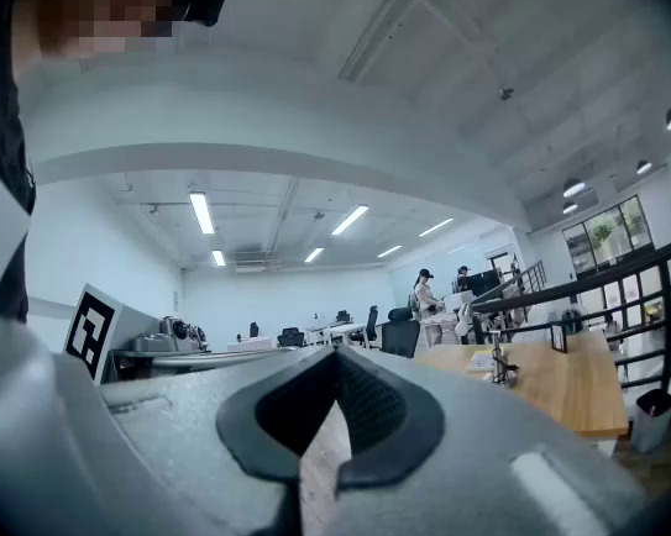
Input: Length of the straight line joining the spot at 342,83 and the spot at 489,206, in m? Just the number.
Output: 2.69
Input: Length of the straight line joining the spot at 467,116 and the spot at 288,147, in m? Just the number.
Output: 3.15
Input: Length of the straight line joining the spot at 481,371 and the spot at 235,189, in m? Just the number.
Output: 3.58
Input: The spot at 481,371 is it farther from camera than the spot at 489,206? Yes or no?
Output: no
Input: What depth does the camera see the spot at 235,189 at, in m? Just the number.
Output: 2.69
Input: Camera-to-spot at 481,127 range, in m? Just the number.
Output: 2.22
Input: Can you tell me which is farther away, the spot at 342,83 or the spot at 467,116?
Output: spot at 467,116
Input: i need the depth for the spot at 288,147
I need it in m. Just the number.
Output: 0.94
